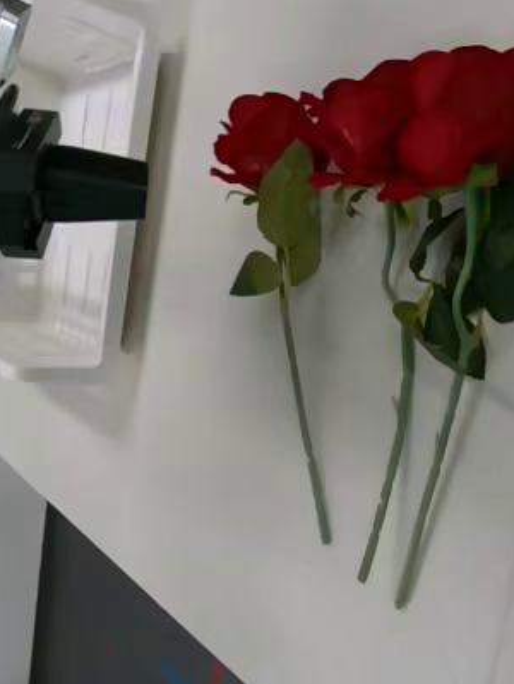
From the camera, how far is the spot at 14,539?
102.8 inches
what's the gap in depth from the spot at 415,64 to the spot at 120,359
15.0 inches
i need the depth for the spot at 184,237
24.7 inches
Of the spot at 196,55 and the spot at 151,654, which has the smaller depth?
The spot at 196,55
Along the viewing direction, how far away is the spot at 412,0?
17.3 inches
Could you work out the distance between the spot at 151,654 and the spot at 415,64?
83.0 inches
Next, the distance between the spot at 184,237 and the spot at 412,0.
10.9 inches
